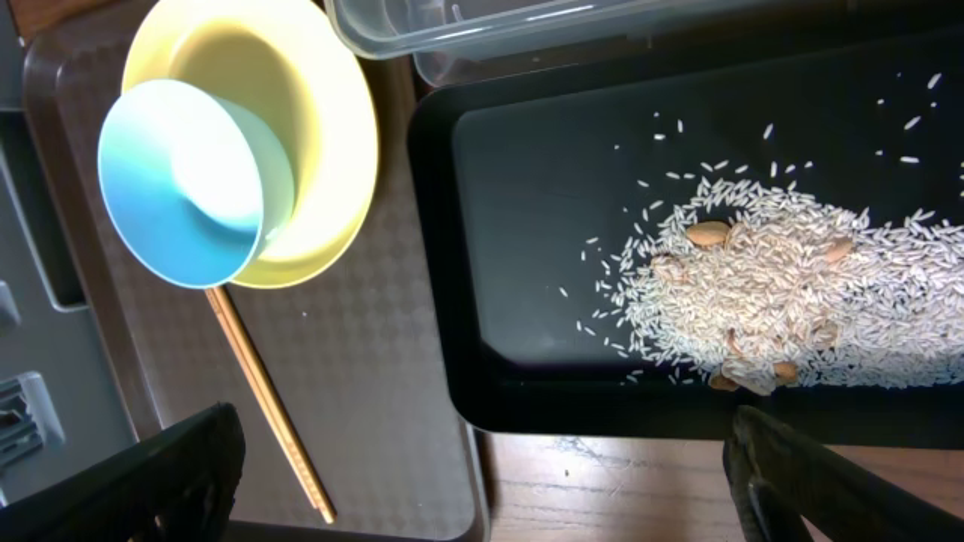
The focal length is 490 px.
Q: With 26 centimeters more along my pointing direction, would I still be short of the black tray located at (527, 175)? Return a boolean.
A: False
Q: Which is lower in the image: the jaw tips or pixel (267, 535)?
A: Pixel (267, 535)
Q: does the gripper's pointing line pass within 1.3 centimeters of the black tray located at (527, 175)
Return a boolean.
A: False
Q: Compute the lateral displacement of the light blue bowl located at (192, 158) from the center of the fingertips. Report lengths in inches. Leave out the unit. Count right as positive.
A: -7.7
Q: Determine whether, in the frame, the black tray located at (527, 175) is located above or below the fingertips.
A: Above
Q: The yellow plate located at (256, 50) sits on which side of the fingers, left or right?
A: left
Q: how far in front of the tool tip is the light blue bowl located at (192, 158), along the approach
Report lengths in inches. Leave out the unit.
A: 10.1
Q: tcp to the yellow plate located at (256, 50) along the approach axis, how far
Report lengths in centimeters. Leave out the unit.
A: 25.0
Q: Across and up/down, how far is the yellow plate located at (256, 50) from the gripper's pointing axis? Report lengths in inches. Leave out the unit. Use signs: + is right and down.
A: (-5.3, -2.7)
